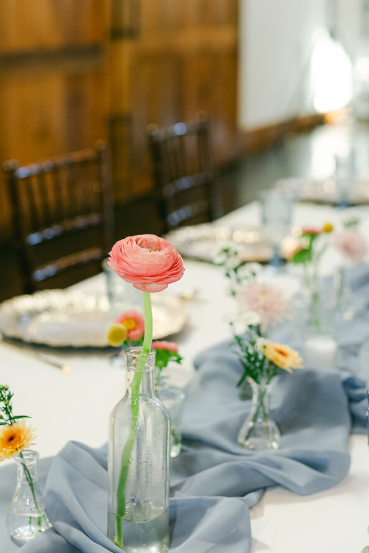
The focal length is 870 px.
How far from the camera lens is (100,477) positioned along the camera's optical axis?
1078 mm

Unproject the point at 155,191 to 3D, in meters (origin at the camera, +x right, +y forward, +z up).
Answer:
(-0.09, 2.60, 0.26)

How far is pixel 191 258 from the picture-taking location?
210 cm

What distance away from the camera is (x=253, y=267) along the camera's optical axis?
4.68 feet

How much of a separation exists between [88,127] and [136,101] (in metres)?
0.52

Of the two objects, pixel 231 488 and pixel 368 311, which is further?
pixel 368 311

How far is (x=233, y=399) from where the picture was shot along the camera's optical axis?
1339 millimetres

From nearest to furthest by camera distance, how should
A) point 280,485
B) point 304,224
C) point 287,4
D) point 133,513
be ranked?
1. point 133,513
2. point 280,485
3. point 304,224
4. point 287,4

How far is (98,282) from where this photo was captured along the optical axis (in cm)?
195

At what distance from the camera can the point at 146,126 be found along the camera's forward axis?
5.74 meters

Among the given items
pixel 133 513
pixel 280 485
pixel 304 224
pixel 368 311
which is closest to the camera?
pixel 133 513

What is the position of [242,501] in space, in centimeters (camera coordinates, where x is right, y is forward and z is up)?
(7, 102, -27)

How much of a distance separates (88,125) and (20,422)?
14.3ft

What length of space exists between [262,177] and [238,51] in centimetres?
107

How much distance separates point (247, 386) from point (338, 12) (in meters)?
7.88

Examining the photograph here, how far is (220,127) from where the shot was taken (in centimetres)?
666

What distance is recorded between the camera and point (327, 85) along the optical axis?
28.6ft

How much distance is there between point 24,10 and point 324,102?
4.78 meters

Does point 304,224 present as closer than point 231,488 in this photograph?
No

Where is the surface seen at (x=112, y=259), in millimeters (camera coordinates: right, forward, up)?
(-71, 859, 16)

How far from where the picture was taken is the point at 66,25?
4.88m

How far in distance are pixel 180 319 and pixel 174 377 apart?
0.78 ft

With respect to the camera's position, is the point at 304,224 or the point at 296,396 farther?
the point at 304,224
